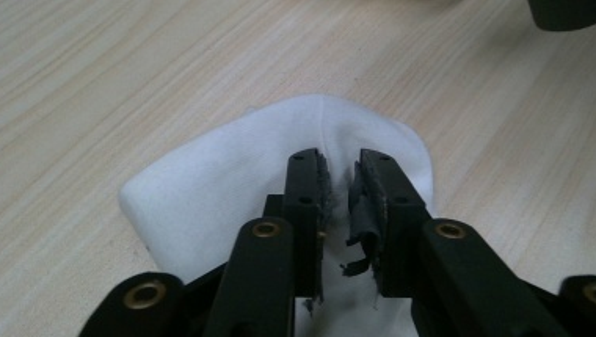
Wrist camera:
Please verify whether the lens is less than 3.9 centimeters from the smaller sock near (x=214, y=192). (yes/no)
no
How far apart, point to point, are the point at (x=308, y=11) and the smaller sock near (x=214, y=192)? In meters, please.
Best guess: 0.103 meters.
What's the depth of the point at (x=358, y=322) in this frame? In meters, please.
0.097 meters from the camera.
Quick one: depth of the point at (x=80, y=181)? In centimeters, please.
The camera is 13.0 centimeters from the point at (x=80, y=181).
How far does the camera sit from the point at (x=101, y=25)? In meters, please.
About 0.160 meters.
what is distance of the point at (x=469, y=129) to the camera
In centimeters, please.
Depth: 12.8 centimeters.
